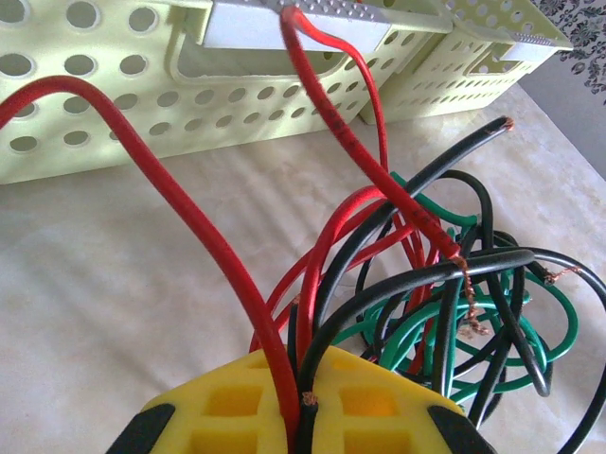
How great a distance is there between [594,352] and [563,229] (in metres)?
0.12

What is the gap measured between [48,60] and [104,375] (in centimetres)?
9.1

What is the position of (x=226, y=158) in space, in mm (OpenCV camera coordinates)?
(-35, -36, 185)

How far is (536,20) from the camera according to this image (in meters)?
0.33

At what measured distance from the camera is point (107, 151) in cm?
13.8

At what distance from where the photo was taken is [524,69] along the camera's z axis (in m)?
0.31

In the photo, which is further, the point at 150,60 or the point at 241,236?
the point at 241,236

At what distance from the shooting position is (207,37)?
10.0 cm

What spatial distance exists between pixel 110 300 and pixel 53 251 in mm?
26

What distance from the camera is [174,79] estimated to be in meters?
0.12

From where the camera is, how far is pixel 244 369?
7.6cm

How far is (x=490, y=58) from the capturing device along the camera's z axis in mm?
279

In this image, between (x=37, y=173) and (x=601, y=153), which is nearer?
(x=37, y=173)

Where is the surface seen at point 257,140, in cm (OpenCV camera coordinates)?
(-2.0, -4.6, 19.2)

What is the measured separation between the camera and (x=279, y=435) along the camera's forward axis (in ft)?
0.18

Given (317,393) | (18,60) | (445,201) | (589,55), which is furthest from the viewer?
(589,55)

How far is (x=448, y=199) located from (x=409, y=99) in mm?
72
